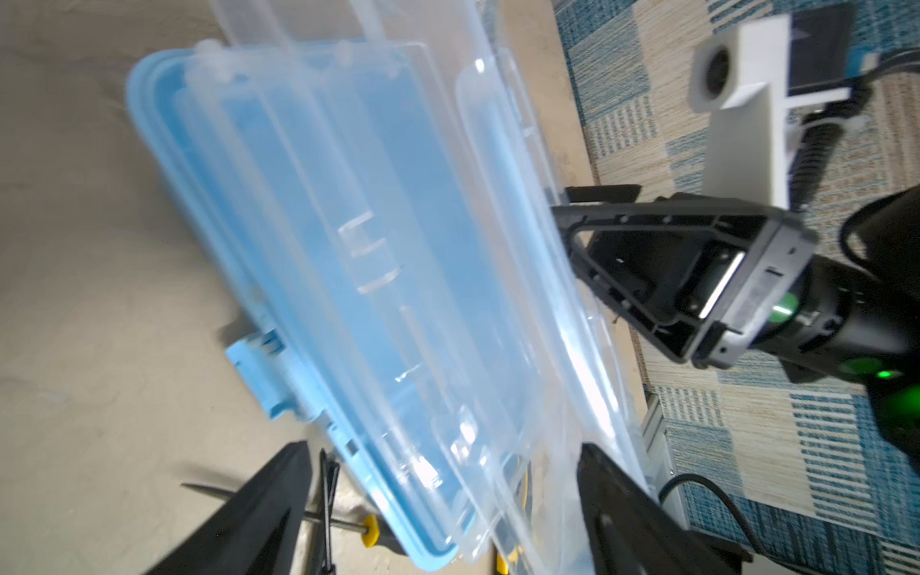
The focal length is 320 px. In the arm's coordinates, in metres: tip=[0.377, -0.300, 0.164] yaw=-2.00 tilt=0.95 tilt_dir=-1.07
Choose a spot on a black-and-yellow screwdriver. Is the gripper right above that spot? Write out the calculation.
Black-and-yellow screwdriver: at (375, 532)
Going straight down, the gripper lands at: (289, 411)
Error right in the picture ≈ 0.064 m
Error up in the picture ≈ -0.080 m
Picture right, in the arm's axes = (cos(yaw), sin(yaw)) = (cos(-2.00), sin(-2.00)) = (-0.416, -0.909)
Picture up, in the arm's axes = (-sin(yaw), cos(yaw)) = (0.909, -0.416)
Move = error right × picture right + error up × picture up = 0.064 × (-0.416, -0.909) + (-0.080) × (0.909, -0.416) = (-0.099, -0.025) m
New position = tip + move = (0.377, -0.300) + (-0.099, -0.025) = (0.278, -0.325) m
Distance to move = √((-0.099)² + (-0.025)²) = 0.102 m
Lined up (within 0.02 m)? 0.102 ≥ 0.02, so no
